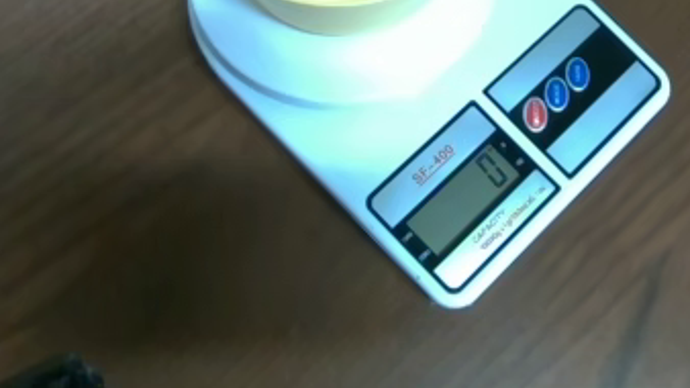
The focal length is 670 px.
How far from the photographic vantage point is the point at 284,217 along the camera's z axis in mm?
305

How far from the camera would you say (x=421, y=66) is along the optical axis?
28.5 cm

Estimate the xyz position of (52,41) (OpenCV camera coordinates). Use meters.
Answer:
(-0.143, -0.076, 0.342)

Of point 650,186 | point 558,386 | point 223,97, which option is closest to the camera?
point 558,386

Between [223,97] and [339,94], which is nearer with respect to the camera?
[339,94]

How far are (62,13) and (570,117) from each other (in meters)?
0.256

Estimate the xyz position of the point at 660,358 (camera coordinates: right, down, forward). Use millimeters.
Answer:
(135, 70, 271)

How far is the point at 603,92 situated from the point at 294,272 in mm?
161

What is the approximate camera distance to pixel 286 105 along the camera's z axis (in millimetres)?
297

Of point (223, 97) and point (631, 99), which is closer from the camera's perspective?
point (631, 99)

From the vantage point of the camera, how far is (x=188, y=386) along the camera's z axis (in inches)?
11.31

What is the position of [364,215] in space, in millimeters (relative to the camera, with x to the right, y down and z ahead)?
(9, 9, 280)

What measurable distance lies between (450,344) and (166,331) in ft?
0.397

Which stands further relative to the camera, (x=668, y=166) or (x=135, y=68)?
(x=135, y=68)

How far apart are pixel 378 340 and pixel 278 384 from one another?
0.148ft

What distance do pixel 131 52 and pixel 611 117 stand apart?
23.2cm

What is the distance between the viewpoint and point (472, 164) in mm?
284

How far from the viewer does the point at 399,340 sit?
28.4 centimetres

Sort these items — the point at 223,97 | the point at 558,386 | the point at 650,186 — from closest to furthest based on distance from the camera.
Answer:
the point at 558,386 < the point at 650,186 < the point at 223,97

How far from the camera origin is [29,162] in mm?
324

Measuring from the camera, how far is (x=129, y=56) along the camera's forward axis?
1.102 ft

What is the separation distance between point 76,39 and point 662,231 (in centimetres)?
29.6

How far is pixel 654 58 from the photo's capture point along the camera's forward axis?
311mm
